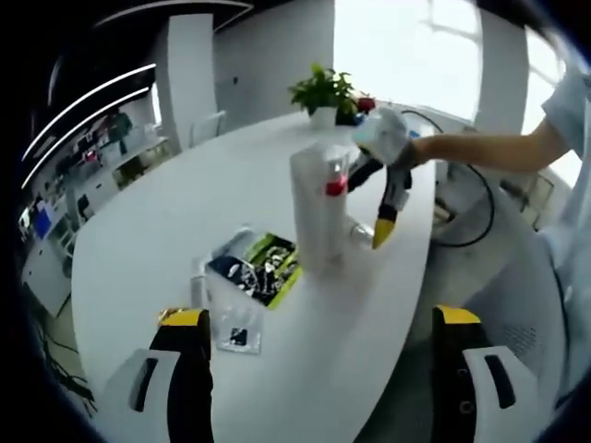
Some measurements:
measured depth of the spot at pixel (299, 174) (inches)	6.2
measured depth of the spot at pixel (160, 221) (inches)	15.4
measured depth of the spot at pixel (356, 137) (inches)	9.9
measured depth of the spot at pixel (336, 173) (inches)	8.7
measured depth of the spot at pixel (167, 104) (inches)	61.8
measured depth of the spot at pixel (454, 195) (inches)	41.5
